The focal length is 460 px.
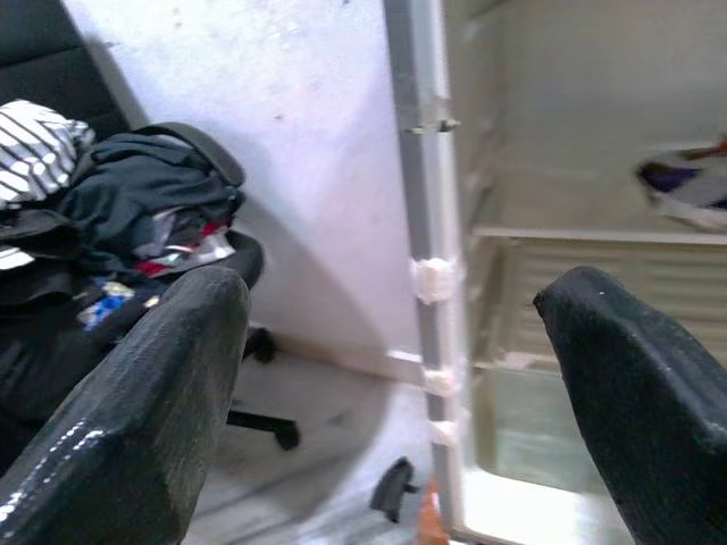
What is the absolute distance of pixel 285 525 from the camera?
2.931 ft

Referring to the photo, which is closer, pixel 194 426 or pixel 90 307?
pixel 194 426

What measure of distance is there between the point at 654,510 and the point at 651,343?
0.95 inches

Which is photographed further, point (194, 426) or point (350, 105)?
point (350, 105)

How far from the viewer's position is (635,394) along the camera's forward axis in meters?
0.07

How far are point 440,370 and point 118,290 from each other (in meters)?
0.55

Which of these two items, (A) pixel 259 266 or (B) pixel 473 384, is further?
(A) pixel 259 266

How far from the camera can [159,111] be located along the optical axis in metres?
1.04

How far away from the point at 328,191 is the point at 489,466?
590 mm

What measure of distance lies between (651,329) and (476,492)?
0.66 m

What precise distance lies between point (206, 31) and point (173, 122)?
19.4 cm

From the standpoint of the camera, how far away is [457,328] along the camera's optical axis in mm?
447

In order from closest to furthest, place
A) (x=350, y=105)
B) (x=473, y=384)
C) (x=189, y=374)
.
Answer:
1. (x=189, y=374)
2. (x=473, y=384)
3. (x=350, y=105)

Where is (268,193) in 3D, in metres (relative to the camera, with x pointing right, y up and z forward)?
(-0.213, 0.160, 1.024)

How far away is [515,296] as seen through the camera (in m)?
0.60

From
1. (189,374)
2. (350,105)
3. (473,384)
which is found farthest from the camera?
(350,105)

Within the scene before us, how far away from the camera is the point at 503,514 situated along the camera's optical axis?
61.1 cm

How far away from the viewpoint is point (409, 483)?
3.049 ft

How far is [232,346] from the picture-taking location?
0.09 m

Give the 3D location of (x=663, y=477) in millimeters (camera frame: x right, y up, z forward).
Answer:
(42, -30, 63)

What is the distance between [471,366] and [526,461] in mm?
203

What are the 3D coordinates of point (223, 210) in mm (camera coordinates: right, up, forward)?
(-264, 102, 857)

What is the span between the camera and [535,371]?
0.52m
